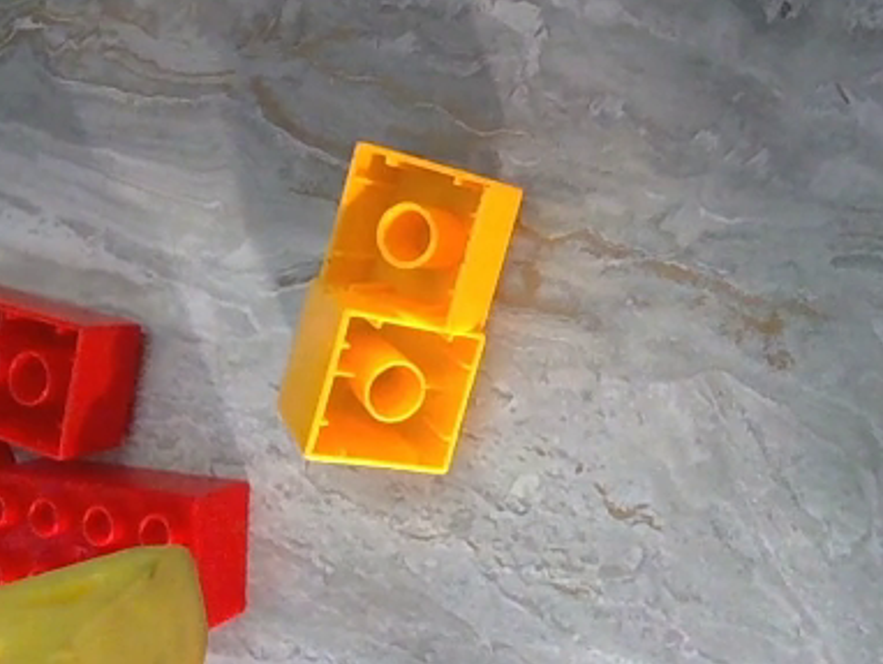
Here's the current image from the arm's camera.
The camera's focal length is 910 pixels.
Prompt: how far till the fingertips are even with the red lego at (28,371)
No need to be exact.
Response: 11 cm

Prompt: do i go right to grab the red lego at (28,371)? Yes or no?
Response: no

